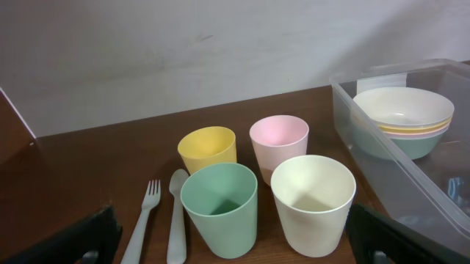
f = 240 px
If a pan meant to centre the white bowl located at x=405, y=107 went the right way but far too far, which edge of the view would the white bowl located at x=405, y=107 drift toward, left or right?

Left.

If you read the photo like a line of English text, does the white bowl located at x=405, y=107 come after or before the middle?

After.

